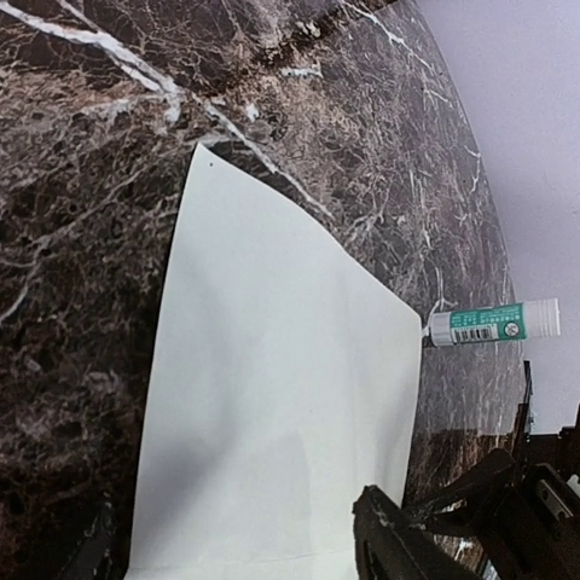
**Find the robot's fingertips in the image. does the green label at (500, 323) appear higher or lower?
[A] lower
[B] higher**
[B] higher

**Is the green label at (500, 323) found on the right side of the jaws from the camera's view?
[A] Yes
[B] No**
[A] Yes

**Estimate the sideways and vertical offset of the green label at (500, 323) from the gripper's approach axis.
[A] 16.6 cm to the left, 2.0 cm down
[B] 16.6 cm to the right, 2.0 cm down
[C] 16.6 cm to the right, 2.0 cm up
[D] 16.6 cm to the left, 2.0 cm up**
[B] 16.6 cm to the right, 2.0 cm down

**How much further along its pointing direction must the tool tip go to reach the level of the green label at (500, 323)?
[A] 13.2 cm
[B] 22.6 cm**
[A] 13.2 cm

